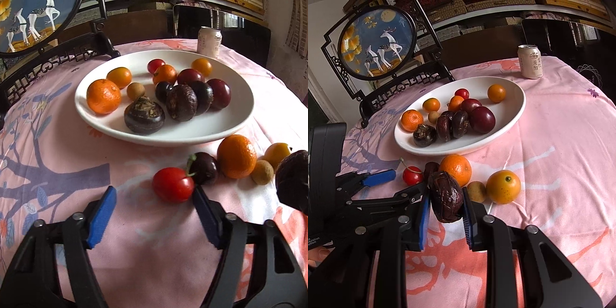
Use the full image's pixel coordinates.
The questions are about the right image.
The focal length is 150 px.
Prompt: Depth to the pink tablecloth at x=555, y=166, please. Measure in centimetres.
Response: approximately 15.3 cm

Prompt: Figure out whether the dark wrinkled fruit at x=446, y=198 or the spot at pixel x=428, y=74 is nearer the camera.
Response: the dark wrinkled fruit at x=446, y=198

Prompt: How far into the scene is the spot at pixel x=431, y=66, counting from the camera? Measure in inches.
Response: approximately 17.6 in

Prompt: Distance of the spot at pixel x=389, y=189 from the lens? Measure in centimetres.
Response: approximately 21.1 cm

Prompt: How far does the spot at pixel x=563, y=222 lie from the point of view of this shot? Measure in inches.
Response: approximately 4.3 in

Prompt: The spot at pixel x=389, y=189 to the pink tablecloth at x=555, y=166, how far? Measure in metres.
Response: approximately 0.243 m

